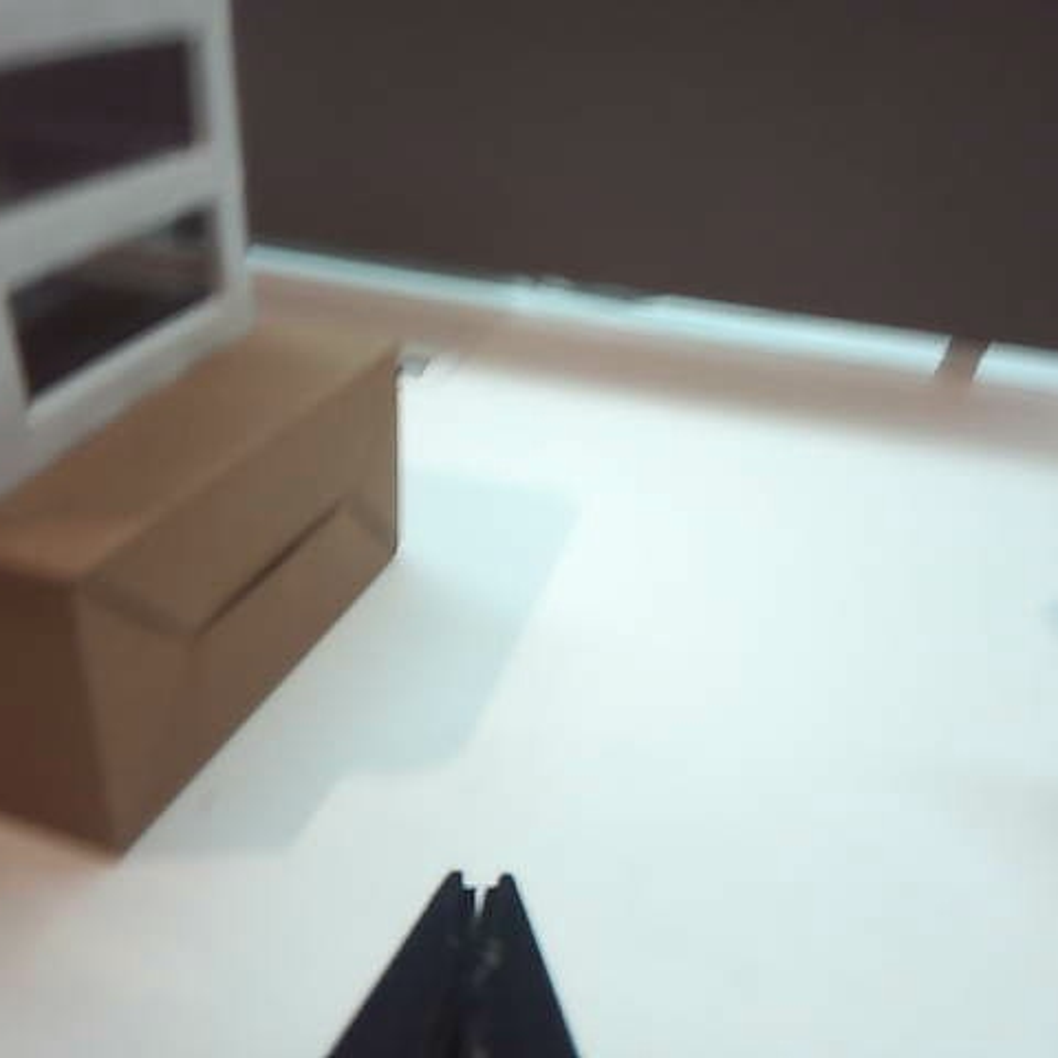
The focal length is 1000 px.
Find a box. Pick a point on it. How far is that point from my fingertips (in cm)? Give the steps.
Where the fingertips would meet: pixel (483, 915), depth ~ 9.6 cm
Box: pixel (71, 640), depth ~ 24.3 cm
Forward = object depth - fingertip depth = 24.3 - 9.6 = 14.7 cm
Right of the fingertips ~ -11.3 cm
Down from the fingertips ~ -0.9 cm
Total distance = sqrt(forward**2 + right**2 + down**2) = sqrt(14.7**2 + (-11.3)**2 + (-0.9)**2) = 18.6 cm
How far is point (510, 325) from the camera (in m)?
0.675
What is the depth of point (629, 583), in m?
0.420
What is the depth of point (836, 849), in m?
0.306
